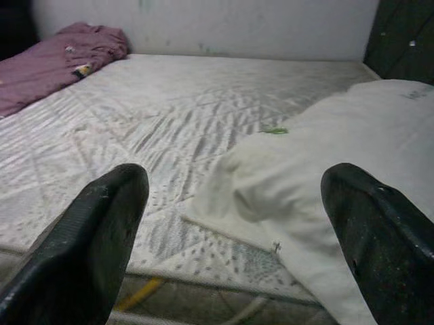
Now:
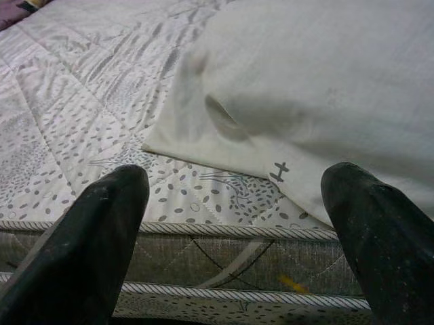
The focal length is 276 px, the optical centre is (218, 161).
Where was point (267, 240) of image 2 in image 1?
[268, 297]
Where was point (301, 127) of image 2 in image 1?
[297, 224]
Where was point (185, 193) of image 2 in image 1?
[213, 256]
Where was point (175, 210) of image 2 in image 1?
[205, 268]
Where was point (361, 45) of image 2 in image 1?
hidden
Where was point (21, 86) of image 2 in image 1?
[78, 147]
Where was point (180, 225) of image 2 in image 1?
[209, 279]
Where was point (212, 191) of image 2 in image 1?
[232, 257]
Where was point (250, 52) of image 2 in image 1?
[269, 172]
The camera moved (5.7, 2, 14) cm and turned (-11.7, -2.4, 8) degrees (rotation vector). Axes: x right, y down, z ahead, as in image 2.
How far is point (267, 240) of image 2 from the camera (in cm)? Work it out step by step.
In image 1: (268, 297)
Lens distortion: small
With the camera's turn undone = (268, 297) rotated by (11.7, 2.4, -8) degrees = (290, 225)
Shift in x = 290 − 267 = 23 px
Pixels from centre = 290 − 218 = 72 px
Depth = (focal length × move right − pixels from centre × move ahead) ÷ shift = (276 × 5.7 − 72 × 14) ÷ 23 = (1573.2 − 1008) ÷ 23 = 565.2 ÷ 23 = 24.6 cm
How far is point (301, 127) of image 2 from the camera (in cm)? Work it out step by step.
In image 1: (297, 224)
Lens distortion: small
With the camera's turn undone = (297, 224) rotated by (11.7, 2.4, -8) degrees = (312, 155)
Shift in y = 155 − 127 = 28 px
Pixels from centre = 155 − 161 = -6 px
Depth = (focal length × move down − pixels from centre × move ahead) ÷ shift = (276 × 2 − (-6) × 14) ÷ 28 = (552 − (-84)) ÷ 28 = 636 ÷ 28 = 22.7 cm
